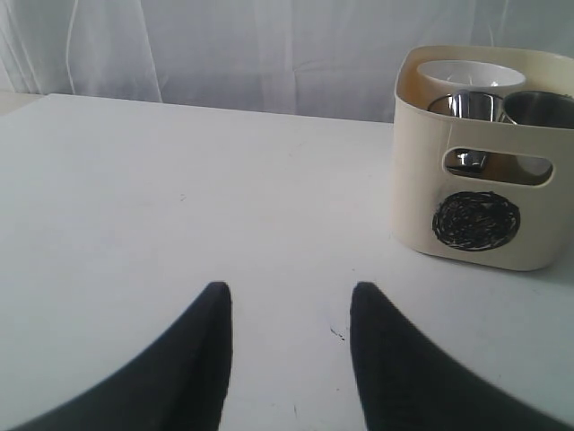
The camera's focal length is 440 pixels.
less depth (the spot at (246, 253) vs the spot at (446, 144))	spot at (446, 144)
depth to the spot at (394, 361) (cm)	8
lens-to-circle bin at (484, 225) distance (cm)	41
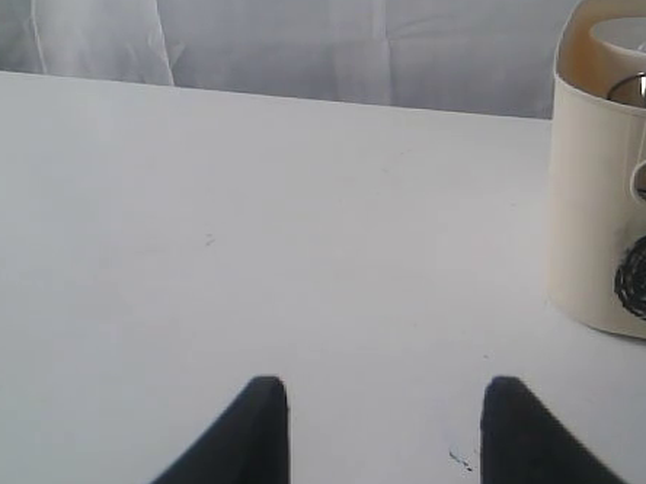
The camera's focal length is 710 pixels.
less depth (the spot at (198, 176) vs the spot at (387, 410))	spot at (387, 410)
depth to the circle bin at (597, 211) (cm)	41
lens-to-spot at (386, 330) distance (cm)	45
